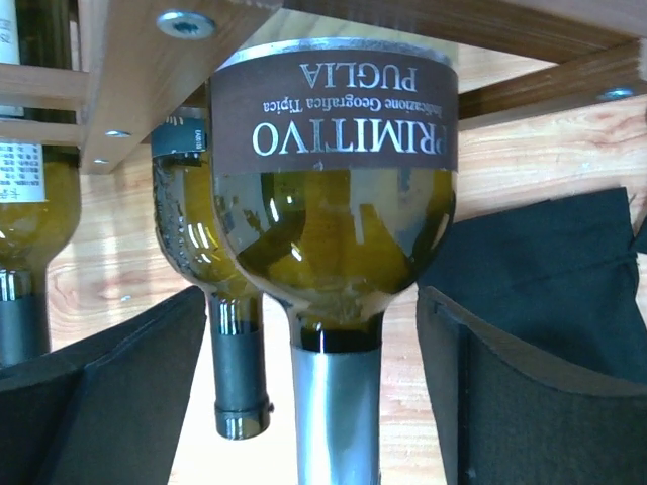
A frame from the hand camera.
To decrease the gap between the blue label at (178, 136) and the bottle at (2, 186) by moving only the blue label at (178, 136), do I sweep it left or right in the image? left
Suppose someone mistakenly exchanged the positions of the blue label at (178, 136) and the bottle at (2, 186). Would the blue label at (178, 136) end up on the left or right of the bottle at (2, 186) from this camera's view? left
